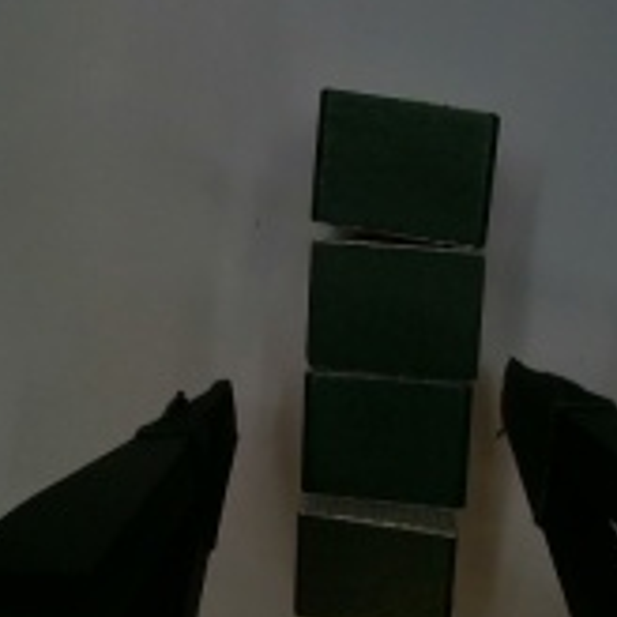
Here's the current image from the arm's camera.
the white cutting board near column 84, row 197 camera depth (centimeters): 19.1
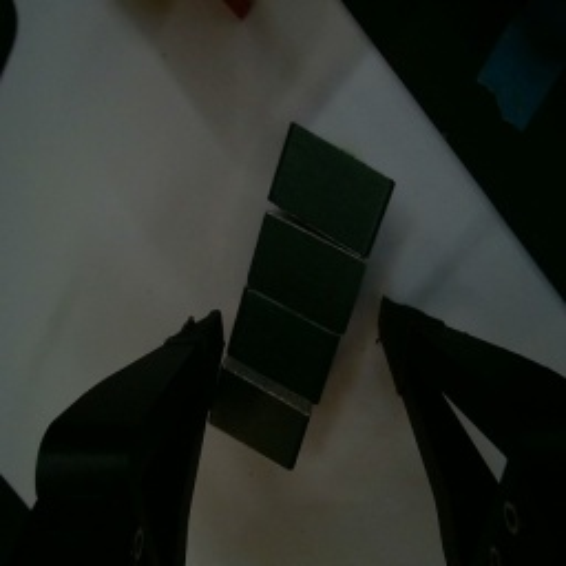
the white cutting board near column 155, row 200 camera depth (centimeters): 16.3
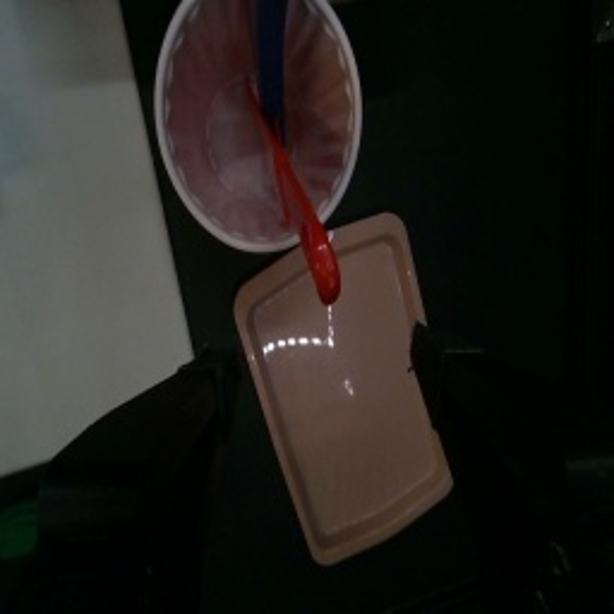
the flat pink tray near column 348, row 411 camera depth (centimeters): 33.3
